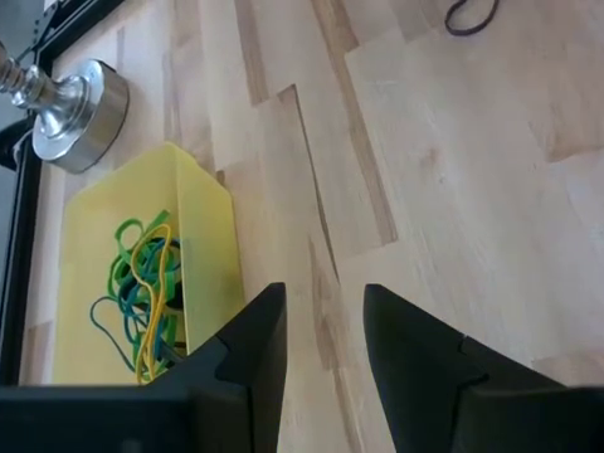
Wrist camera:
how far the shallow yellow plastic bin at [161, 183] from gripper fingers
[A] 24.3 cm
[B] 42.1 cm
[C] 73.0 cm
A
